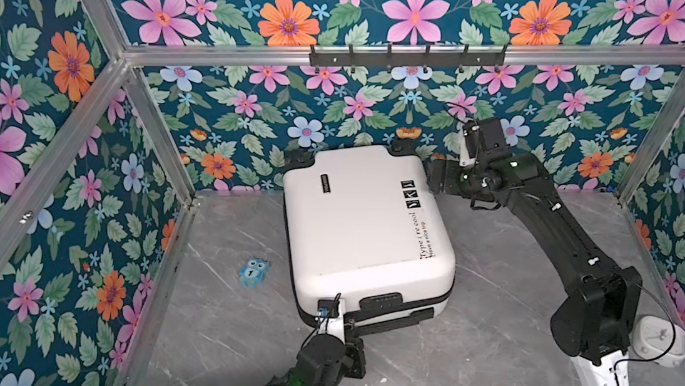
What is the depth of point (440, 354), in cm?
93.8
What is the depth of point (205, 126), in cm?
110.1
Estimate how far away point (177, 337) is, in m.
0.970
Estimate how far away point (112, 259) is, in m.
0.956
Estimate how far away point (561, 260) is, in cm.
62.8
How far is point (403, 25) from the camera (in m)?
0.912
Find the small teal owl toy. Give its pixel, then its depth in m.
(253, 274), 1.044 m
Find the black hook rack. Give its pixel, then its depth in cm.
(389, 58), 94.1 cm
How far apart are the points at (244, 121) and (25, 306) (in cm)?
57.9
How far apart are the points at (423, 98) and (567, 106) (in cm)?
33.9
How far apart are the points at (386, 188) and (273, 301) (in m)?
0.360
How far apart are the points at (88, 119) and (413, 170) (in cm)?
62.2
